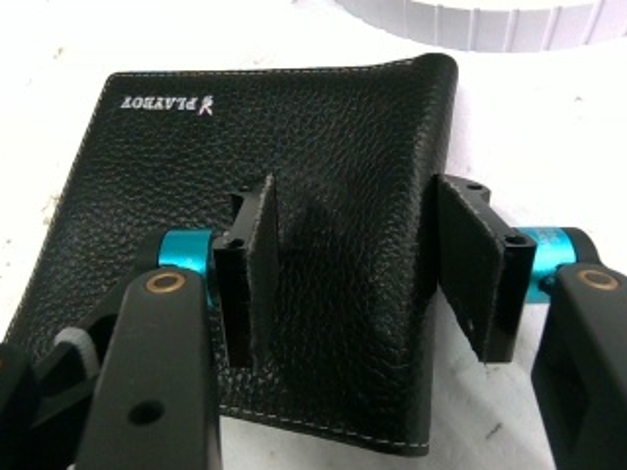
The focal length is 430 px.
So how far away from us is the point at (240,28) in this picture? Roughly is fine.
153 millimetres

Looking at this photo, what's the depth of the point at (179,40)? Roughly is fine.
161 millimetres

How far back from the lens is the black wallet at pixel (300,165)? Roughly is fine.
109 millimetres

